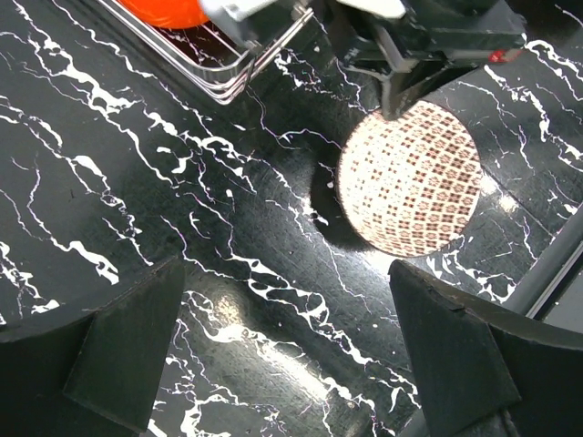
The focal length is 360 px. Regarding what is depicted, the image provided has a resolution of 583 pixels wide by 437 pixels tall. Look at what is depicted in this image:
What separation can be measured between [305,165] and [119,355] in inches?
9.87

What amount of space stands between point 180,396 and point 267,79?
11.34 inches

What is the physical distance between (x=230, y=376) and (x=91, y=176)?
210 mm

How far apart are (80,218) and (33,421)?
0.896 feet

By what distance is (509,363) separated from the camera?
7.2 centimetres

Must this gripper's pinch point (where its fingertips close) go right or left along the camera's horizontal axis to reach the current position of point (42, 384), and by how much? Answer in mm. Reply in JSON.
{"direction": "left", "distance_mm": 43}

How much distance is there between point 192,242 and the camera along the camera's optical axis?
0.308m

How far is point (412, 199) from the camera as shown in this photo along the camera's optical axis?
0.904 ft

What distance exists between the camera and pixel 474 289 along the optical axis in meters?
0.330

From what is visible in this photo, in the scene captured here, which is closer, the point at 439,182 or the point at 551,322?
the point at 439,182

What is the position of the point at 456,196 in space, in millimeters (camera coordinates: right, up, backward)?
(126, 20, -271)

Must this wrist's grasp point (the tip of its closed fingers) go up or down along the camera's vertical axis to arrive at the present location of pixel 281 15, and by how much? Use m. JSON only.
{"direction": "up", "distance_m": 0.093}

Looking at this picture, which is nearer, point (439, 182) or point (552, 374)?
point (552, 374)

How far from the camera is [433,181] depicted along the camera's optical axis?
10.61 inches

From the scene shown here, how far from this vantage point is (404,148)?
10.56 inches

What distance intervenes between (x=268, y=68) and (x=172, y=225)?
0.164 meters

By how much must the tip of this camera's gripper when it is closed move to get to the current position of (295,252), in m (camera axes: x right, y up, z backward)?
(0.004, -0.008, -0.167)

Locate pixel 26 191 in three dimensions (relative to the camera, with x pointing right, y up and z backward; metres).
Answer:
(-0.225, 0.026, -0.297)

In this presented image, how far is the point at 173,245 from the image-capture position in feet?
1.005

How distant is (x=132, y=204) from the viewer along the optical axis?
30.5 centimetres

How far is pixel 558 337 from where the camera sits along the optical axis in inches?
2.84

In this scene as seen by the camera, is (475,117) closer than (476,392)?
No

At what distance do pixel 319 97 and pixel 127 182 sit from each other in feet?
0.610

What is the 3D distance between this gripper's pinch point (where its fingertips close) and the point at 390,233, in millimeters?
150

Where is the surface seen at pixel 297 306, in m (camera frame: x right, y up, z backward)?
(0.004, -0.075, -0.314)

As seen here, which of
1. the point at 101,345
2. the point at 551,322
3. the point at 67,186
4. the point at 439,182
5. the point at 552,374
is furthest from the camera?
the point at 551,322

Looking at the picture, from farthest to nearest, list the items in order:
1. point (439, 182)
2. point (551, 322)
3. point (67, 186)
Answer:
point (551, 322) → point (67, 186) → point (439, 182)
